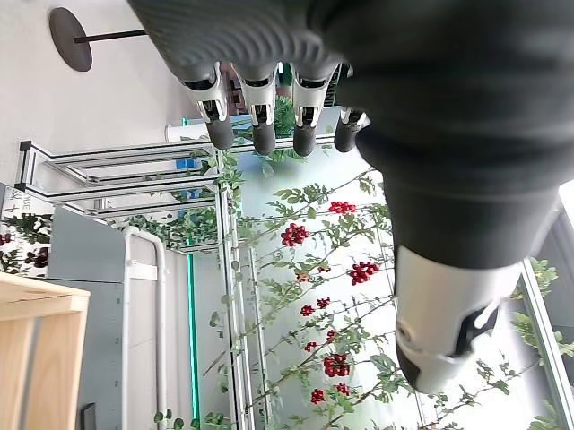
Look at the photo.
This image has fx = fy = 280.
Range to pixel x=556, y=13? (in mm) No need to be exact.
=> I'd estimate 40 mm.
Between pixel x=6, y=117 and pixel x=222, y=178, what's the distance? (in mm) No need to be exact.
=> Roughly 617 mm.
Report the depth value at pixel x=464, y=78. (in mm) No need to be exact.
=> It's 47 mm away.
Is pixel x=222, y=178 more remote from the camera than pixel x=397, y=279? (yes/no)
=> yes
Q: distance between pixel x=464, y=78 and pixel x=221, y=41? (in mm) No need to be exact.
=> Approximately 58 mm.
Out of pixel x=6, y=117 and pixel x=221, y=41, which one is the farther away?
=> Pixel x=6, y=117, it's more distant.
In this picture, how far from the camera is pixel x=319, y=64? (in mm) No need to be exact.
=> Pixel x=319, y=64 sits about 84 mm away.
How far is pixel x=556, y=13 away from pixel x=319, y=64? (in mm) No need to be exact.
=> Straight line: 57 mm.
